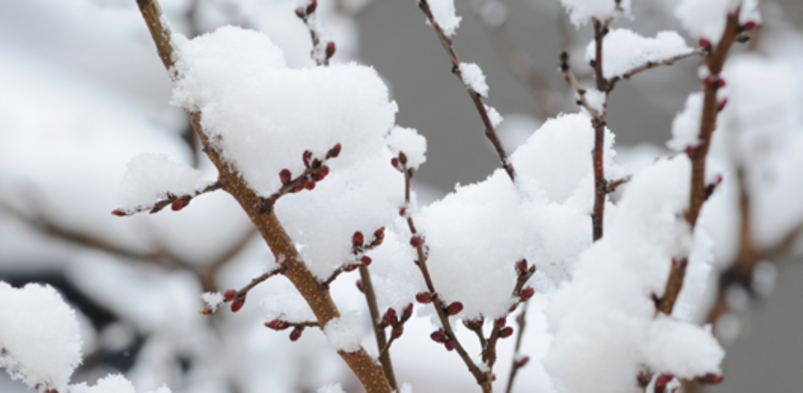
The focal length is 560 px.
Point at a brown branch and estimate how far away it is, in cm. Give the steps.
Pixel: (701, 152)
Endpoints: (668, 312), (731, 14)
Span in pixels = sqrt((731 - 668)^2 + (312 - 14)^2) = 305 px
Actual span ≈ 12.5 cm
Distance from the camera = focal length * actual span / span in pixels = 560 * 12.5 / 305 = 23.0 cm
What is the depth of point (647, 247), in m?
0.259
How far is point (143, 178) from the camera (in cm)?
33.3
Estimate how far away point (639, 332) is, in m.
0.257
